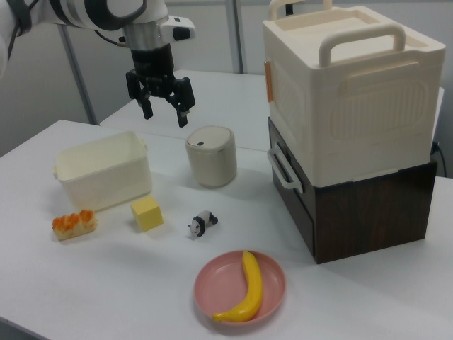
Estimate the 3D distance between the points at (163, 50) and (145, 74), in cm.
5.5
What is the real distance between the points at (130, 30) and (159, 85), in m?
0.119
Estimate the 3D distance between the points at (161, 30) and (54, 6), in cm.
17.8
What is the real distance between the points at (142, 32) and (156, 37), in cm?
2.5
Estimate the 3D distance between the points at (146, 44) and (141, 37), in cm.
1.5
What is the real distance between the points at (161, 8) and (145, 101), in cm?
21.1
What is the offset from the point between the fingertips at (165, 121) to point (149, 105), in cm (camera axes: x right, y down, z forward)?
-3.6, -3.6, 1.0
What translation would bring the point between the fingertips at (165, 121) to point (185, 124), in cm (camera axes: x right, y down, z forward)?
4.3, 0.9, -3.3
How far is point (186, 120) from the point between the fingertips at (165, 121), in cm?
5.5
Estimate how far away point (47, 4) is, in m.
0.698
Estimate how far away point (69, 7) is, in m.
0.672
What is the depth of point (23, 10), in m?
0.670
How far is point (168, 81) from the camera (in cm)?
82.3
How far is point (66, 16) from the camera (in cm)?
69.3
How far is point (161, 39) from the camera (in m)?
0.771
